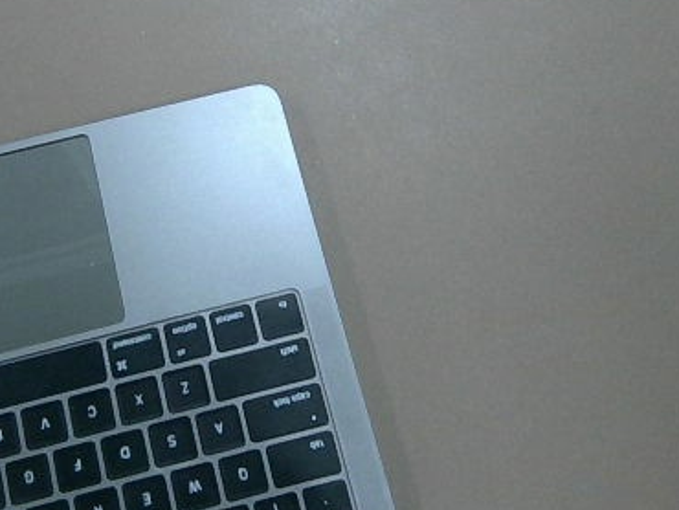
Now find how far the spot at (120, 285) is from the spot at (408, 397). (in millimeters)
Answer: About 125 mm
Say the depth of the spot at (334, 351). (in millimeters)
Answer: About 340 mm
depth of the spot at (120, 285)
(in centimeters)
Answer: About 34 cm
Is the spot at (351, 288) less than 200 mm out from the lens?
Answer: No
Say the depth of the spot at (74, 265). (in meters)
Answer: About 0.34 m
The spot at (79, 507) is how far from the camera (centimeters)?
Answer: About 32 cm
